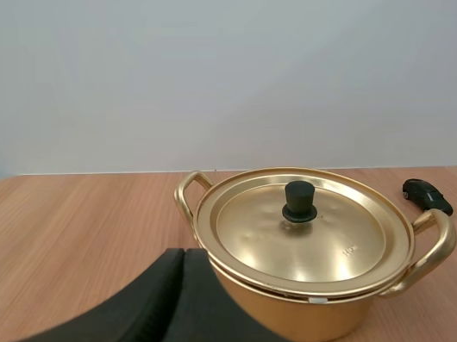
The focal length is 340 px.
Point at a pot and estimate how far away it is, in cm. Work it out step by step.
Position in the image: (305, 245)
Opposite edges: (179, 208), (405, 289)
Apparent size = √((405 - 179)² + (289 - 208)²) = 240 px
Real size ≈ 17.8 cm
Depth = focal length × real size / apparent size = 340 × 17.8 / 240 = 25.2 cm
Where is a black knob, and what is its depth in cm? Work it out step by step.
Position in the image: (299, 209)
Opposite edges: (299, 181), (299, 222)
Apparent size = 222 - 181 = 41 px
Real size ≈ 3.2 cm
Depth = focal length × real size / apparent size = 340 × 3.2 / 41 = 26.5 cm
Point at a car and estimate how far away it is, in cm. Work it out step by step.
Position in the image: (418, 191)
Opposite edges: (405, 183), (452, 212)
Apparent size = √((452 - 405)² + (212 - 183)²) = 55 px
Real size ≈ 6.2 cm
Depth = focal length × real size / apparent size = 340 × 6.2 / 55 = 38.3 cm
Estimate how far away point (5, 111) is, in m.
0.463
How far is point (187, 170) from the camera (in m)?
0.510
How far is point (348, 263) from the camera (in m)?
0.227
